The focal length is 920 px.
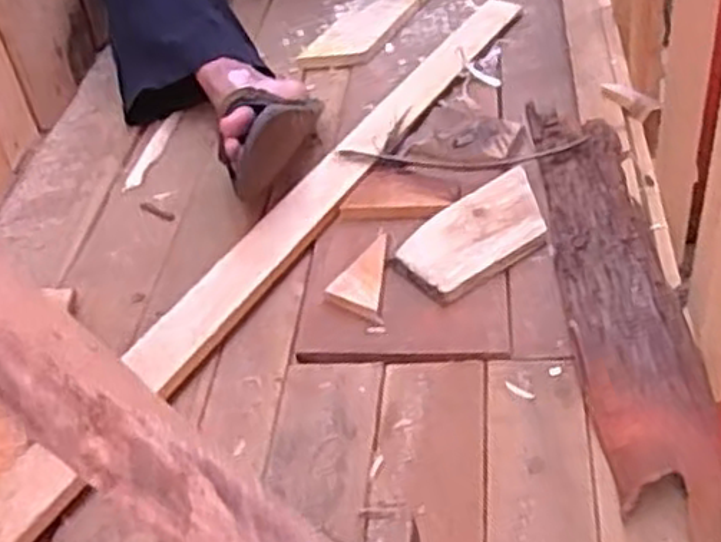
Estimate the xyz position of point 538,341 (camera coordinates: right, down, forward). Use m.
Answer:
(0.162, 0.062, 0.838)

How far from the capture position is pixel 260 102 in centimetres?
93.2

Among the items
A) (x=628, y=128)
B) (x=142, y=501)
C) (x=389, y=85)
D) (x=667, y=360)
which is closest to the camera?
(x=142, y=501)

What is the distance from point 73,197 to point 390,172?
35.8 centimetres

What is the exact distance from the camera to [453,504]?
73.4 cm

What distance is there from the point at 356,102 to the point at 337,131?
0.06 metres

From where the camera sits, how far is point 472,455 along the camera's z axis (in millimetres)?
761

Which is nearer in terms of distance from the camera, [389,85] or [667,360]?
[667,360]

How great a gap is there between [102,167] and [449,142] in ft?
1.32

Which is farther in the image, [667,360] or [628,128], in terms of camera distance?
[628,128]

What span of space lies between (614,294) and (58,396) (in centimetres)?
54.6

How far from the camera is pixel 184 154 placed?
3.614 ft

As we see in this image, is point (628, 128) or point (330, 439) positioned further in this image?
point (628, 128)

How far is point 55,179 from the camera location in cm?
108.2

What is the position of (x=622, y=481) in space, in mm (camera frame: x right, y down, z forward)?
(197, 154, 700)

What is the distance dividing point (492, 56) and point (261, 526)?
84.3 centimetres

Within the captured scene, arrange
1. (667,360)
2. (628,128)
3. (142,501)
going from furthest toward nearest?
(628,128), (667,360), (142,501)

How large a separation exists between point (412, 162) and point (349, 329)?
0.754 ft

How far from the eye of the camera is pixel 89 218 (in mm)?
1032

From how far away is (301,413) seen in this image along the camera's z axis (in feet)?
2.65

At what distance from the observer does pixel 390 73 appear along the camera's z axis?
46.83 inches

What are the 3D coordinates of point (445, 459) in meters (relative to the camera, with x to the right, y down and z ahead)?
(0.070, 0.147, 0.763)

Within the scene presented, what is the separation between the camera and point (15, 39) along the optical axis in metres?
1.08
